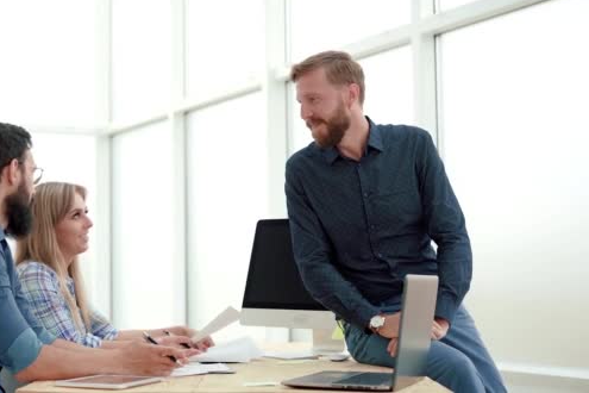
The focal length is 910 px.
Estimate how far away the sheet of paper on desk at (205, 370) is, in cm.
254.0
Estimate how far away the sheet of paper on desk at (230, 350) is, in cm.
279.7
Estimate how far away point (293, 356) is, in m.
3.068
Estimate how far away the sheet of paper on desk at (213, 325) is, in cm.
262.7
